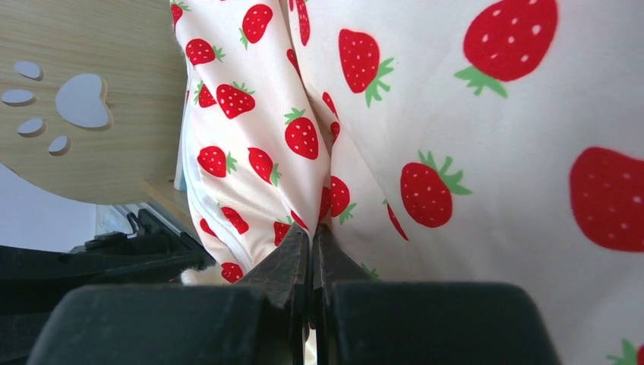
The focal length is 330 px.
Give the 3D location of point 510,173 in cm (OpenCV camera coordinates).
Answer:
(3.9, -0.3, 6.6)

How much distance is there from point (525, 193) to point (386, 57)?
45mm

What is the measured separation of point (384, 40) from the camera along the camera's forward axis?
81 millimetres

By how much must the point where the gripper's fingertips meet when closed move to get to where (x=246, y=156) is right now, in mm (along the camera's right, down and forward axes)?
(-30, -32, 1)

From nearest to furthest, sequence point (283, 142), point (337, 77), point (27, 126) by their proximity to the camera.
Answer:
point (337, 77) → point (283, 142) → point (27, 126)

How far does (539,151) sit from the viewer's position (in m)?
0.06

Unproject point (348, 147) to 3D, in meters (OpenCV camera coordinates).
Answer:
(0.011, -0.014, 0.116)

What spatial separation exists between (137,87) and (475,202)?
1.061 feet

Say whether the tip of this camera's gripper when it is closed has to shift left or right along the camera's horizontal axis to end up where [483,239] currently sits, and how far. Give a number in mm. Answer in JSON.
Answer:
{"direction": "right", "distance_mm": 40}

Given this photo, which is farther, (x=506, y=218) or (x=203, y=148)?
(x=203, y=148)

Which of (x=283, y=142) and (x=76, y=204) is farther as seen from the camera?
(x=76, y=204)

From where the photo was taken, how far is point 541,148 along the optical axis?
61 millimetres

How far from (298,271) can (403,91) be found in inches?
2.09

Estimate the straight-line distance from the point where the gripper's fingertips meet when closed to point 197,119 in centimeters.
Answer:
8.4

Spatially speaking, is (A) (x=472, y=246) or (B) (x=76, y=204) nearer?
(A) (x=472, y=246)

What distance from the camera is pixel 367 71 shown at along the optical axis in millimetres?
89

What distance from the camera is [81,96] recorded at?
0.27m

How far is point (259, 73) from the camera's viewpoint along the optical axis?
0.15 meters

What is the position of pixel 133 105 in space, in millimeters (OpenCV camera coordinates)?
(-175, -77, 309)

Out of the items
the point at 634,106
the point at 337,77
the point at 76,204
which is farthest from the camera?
the point at 76,204

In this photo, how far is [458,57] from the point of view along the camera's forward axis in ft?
0.23

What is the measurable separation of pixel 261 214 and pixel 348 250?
4.8 centimetres

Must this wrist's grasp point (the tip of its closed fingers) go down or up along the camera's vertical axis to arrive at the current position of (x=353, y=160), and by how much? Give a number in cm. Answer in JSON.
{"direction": "up", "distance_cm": 2.7}

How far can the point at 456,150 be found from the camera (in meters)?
0.07

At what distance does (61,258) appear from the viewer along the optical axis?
0.682 ft

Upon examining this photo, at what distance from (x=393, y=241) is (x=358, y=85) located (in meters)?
0.05

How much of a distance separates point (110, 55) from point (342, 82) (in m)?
0.27
